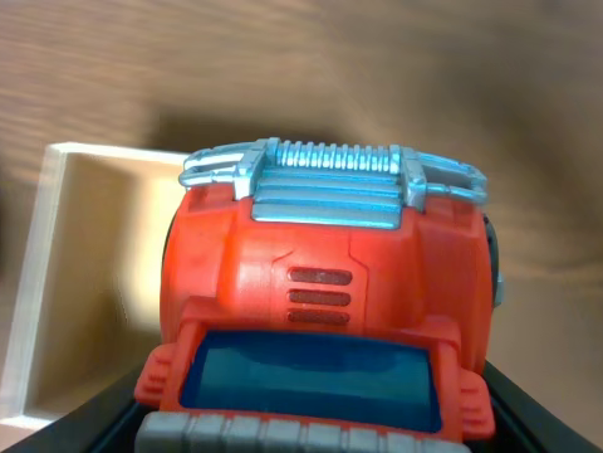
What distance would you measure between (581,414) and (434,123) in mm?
278

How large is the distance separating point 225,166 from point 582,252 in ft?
1.200

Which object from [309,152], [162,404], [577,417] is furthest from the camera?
[577,417]

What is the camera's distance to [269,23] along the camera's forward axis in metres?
0.383

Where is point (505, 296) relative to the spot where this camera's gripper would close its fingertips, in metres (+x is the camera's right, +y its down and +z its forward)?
(0.173, 0.026, 0.250)

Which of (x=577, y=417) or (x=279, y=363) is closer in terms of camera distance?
(x=279, y=363)

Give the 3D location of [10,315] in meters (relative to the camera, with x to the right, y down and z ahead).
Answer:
(-0.267, 0.082, 0.382)

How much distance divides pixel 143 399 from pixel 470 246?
6.3cm

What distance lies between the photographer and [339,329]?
74 mm

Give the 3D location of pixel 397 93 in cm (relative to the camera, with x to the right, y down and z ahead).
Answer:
(8.8, -12.1, 36.8)

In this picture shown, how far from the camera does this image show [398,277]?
0.242 ft

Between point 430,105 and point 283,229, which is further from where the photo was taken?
point 430,105

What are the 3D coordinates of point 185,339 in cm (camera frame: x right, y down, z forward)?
(-2.0, 2.0, 7.2)

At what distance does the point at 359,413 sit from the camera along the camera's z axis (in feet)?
0.217

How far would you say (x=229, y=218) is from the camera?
0.262 feet

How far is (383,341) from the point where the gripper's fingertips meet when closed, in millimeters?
28

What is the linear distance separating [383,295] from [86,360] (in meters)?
0.339

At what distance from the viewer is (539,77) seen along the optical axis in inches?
14.08

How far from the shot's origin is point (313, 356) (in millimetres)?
72

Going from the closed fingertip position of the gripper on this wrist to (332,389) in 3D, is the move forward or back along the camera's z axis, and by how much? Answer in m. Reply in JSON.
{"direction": "back", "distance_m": 0.026}

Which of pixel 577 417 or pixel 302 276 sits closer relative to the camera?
pixel 302 276

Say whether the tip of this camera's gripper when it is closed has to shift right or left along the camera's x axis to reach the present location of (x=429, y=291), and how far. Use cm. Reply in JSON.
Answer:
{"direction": "right", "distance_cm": 2.0}

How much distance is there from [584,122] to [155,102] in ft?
1.288

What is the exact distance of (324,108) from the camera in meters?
0.372

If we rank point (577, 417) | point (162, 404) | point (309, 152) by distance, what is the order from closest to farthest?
point (162, 404)
point (309, 152)
point (577, 417)

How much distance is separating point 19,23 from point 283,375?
487mm

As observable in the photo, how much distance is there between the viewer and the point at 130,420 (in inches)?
2.47
